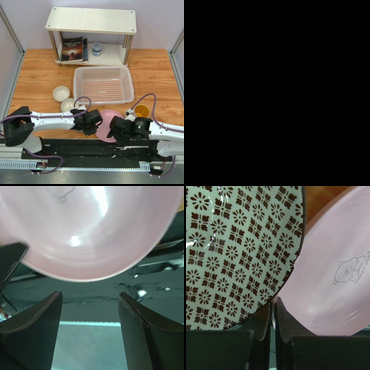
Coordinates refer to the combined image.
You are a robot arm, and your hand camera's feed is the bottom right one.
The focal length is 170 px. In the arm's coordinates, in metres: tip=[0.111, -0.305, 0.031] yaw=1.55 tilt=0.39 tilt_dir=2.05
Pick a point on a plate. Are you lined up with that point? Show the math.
Plate: at (358, 262)
Where the gripper would land: (267, 286)
Gap right in the image ≈ 0.110 m
Gap up in the image ≈ 0.004 m
Image right, in the arm's axes = (cos(yaw), sin(yaw)) = (cos(1.55), sin(1.55)) = (0.021, 1.000)
Image up, in the arm's axes = (-sin(yaw), cos(yaw)) = (-1.000, 0.021)
Move = gap right · image right + gap up · image up = 0.110 · (0.021, 1.000) + 0.004 · (-1.000, 0.021) = (-0.002, 0.110) m
New position = tip + move = (0.111, -0.305) + (-0.002, 0.110) = (0.109, -0.195) m
Length of the move = √((-0.002)² + 0.110²) = 0.110 m
Lined up (within 0.02 m)? 0.110 ≥ 0.02, so no
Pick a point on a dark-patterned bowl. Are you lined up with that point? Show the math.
Dark-patterned bowl: at (193, 255)
Where the gripper would land: (267, 286)
Gap right in the image ≈ -0.054 m
Gap up in the image ≈ 0.049 m
Image right, in the arm's axes = (cos(yaw), sin(yaw)) = (cos(1.55), sin(1.55)) = (0.021, 1.000)
Image up, in the arm's axes = (-sin(yaw), cos(yaw)) = (-1.000, 0.021)
Move = gap right · image right + gap up · image up = -0.054 · (0.021, 1.000) + 0.049 · (-1.000, 0.021) = (-0.050, -0.053) m
New position = tip + move = (0.111, -0.305) + (-0.050, -0.053) = (0.061, -0.358) m
Length of the move = √((-0.050)² + (-0.053)²) = 0.073 m
Lined up (within 0.02 m)? 0.073 ≥ 0.02, so no
